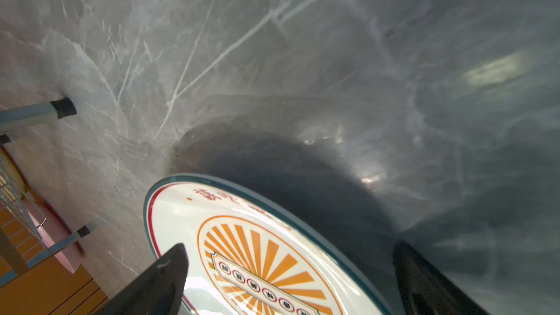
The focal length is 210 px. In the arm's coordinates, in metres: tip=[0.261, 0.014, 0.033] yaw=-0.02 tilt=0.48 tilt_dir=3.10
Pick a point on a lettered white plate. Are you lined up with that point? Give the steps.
Lettered white plate: pixel (269, 274)
Where the gripper would land: (307, 215)
Gap right in the picture ≈ -0.022 m
Gap up in the picture ≈ -0.051 m
Picture right, in the arm's axes = (cos(yaw), sin(yaw)) = (cos(-0.02), sin(-0.02)) = (1.000, -0.020)
Picture up, in the arm's axes = (-sin(yaw), cos(yaw)) = (0.020, 1.000)
Move = gap right · picture right + gap up · picture up = -0.022 · (1.000, -0.020) + (-0.051) · (0.020, 1.000) = (-0.023, -0.051) m
New position = tip + move = (0.261, 0.014) + (-0.023, -0.051) = (0.238, -0.037) m
Length of the move = √((-0.023)² + (-0.051)²) = 0.056 m
Lined up (within 0.02 m)? 0.056 ≥ 0.02, so no
